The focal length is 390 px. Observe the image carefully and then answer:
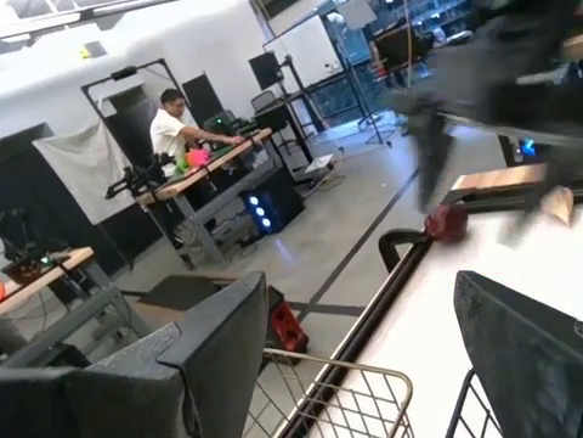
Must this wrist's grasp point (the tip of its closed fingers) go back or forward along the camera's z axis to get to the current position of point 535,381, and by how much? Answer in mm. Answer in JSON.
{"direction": "back", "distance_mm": 41}

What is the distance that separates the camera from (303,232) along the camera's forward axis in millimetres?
3247

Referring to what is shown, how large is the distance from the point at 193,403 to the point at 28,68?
204.91 inches

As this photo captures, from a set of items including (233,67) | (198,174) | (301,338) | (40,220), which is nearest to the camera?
(301,338)

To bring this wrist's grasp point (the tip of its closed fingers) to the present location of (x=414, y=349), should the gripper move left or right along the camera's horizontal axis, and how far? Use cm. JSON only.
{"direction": "right", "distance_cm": 14.6}

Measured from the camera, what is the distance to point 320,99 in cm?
499.9

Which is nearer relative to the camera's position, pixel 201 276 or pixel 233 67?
pixel 201 276

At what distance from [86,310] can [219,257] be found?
1120 millimetres

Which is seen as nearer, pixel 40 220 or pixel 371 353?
pixel 371 353

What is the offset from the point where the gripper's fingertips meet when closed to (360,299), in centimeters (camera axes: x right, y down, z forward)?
(34.8, 40.8, 194.9)

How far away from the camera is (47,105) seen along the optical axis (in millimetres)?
4304

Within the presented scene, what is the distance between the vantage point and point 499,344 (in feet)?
0.259

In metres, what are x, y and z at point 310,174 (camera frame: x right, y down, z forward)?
(0.215, -0.479, 4.265)

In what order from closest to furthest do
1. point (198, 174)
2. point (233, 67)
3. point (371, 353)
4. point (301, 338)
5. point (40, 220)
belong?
point (371, 353), point (301, 338), point (198, 174), point (40, 220), point (233, 67)

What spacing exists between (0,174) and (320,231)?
322.1cm

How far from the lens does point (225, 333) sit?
7.4 centimetres

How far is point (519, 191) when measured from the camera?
697mm

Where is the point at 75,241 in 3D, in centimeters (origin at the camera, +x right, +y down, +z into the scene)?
(-224.7, 23.7, 430.4)

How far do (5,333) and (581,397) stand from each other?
2974 millimetres

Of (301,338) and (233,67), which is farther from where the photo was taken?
(233,67)

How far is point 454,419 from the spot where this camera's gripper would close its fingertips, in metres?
0.238

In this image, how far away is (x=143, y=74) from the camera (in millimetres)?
3993

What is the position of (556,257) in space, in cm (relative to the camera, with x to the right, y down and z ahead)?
(37.4, 5.4, 52.0)

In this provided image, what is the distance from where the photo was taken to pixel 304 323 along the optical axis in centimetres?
214.2

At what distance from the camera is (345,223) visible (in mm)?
2996

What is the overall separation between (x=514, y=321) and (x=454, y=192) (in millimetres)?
794

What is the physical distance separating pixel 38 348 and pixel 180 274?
1537mm
